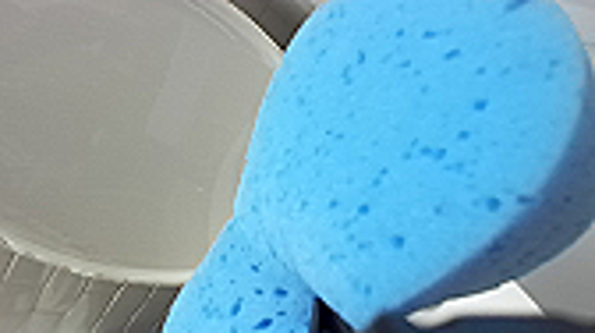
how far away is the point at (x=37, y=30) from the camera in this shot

30 cm

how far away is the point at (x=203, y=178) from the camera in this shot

42 cm

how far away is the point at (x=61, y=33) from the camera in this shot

31 cm

